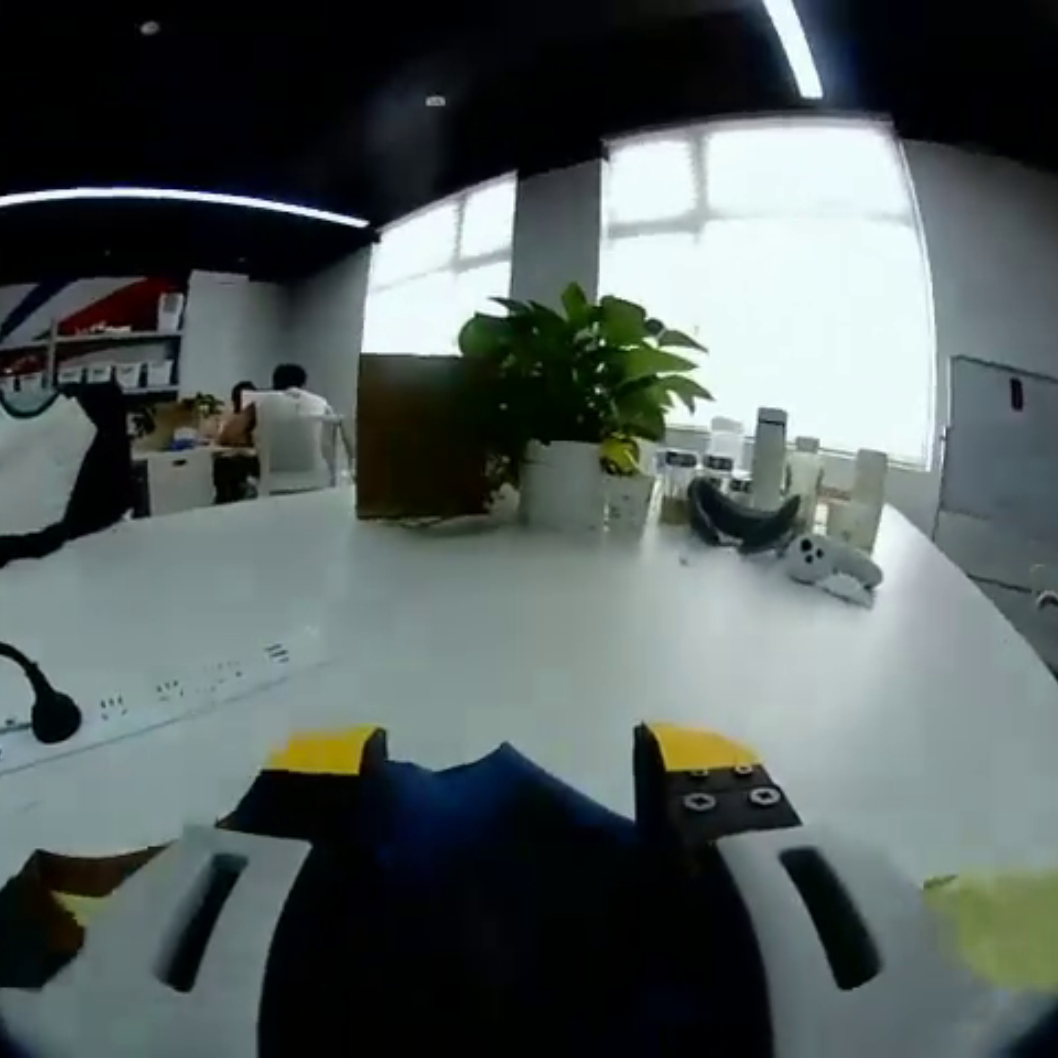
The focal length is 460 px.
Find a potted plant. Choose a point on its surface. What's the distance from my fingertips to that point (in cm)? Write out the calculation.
Where the fingertips would meet: pixel (506, 702), depth ~ 12.4 cm
Potted plant: pixel (571, 380), depth ~ 60.6 cm
Ahead = object depth - fingertip depth = 60.6 - 12.4 = 48.2 cm
Right of the fingertips ~ 7.9 cm
Down from the fingertips ~ -24.5 cm
Distance = sqrt(ahead**2 + right**2 + down**2) = sqrt(48.2**2 + 7.9**2 + (-24.5)**2) = 54.6 cm
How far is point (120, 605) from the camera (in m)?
0.31
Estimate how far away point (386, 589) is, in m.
0.42
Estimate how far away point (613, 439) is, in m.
0.65
